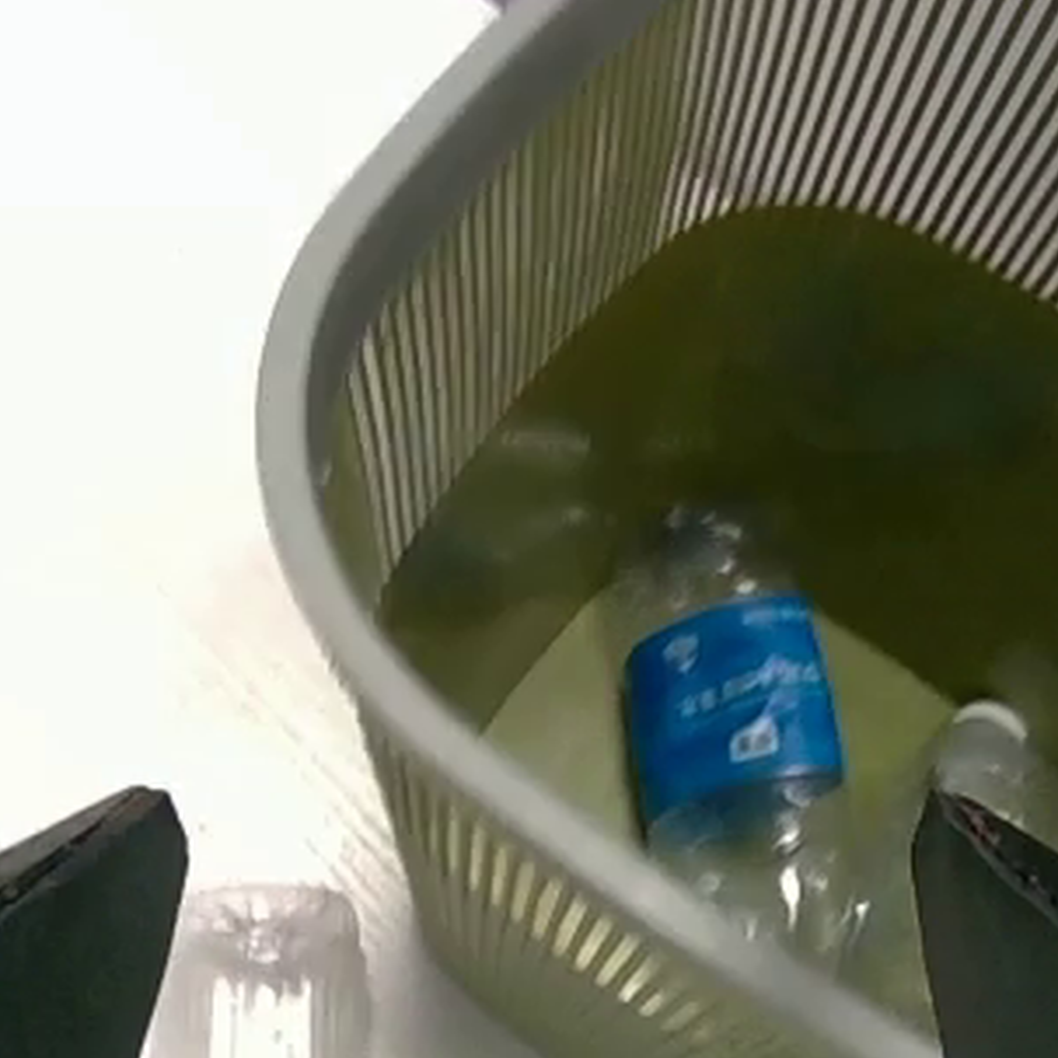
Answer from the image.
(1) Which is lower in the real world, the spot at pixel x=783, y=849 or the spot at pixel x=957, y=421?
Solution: The spot at pixel x=783, y=849.
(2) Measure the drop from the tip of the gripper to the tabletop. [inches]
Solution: 13.2 inches.
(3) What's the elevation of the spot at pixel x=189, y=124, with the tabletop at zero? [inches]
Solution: 0.0 inches.
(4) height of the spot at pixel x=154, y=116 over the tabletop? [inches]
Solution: 0.0 inches.
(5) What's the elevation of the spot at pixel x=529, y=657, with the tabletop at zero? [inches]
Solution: 0.7 inches.
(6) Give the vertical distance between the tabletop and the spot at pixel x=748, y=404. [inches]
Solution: 4.3 inches.
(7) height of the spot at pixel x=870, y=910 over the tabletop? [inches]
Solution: 1.5 inches.
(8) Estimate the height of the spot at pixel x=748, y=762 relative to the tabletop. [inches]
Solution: 2.5 inches.
